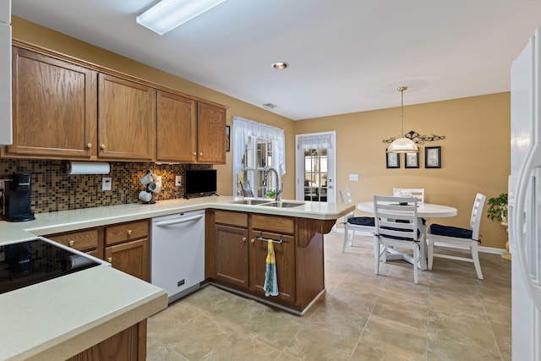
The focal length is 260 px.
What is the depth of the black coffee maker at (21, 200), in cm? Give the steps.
Endpoints: (15, 173), (19, 221)
Physical span ≈ 33.3 cm
Apparent span = sqrt((19 - 15)^2 + (221 - 173)^2) = 48 px
Distance from the camera = focal length * physical span / apparent span = 260 * 33.3 / 48 = 180.4 cm
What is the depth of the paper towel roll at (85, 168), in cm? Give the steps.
Endpoints: (65, 168), (110, 168)
Physical span ≈ 37.3 cm
Apparent span = 110 - 65 = 45 px
Distance from the camera = focal length * physical span / apparent span = 260 * 37.3 / 45 = 215.5 cm
